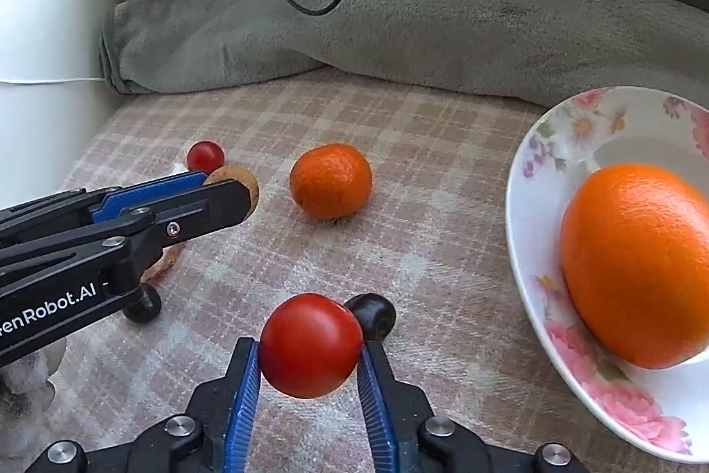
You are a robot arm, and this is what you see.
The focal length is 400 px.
In reality, the red tomato is 1.2 in wide.
The estimated depth of the floral plate from the camera is 5.9 in.
